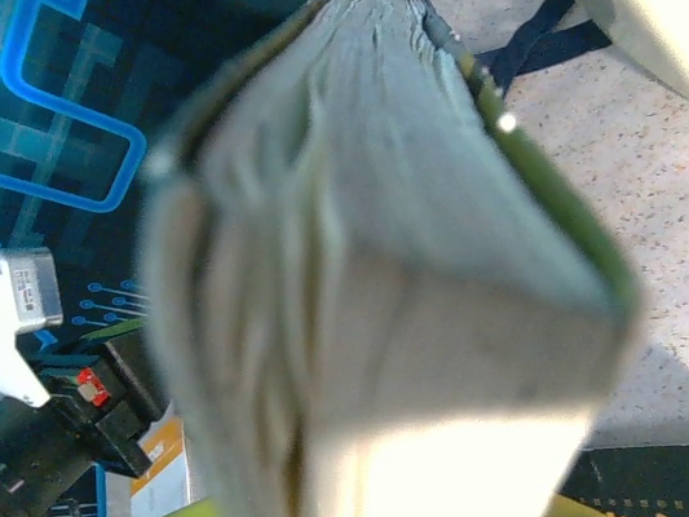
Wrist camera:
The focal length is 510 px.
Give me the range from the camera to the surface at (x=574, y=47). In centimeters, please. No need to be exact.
35 centimeters

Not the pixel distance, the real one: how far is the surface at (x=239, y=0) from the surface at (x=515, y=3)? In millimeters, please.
285 millimeters

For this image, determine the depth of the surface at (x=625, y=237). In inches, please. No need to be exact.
12 inches

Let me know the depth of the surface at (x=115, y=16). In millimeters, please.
518 millimeters

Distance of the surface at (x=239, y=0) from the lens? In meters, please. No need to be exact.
0.54 meters

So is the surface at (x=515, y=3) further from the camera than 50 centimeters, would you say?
nope

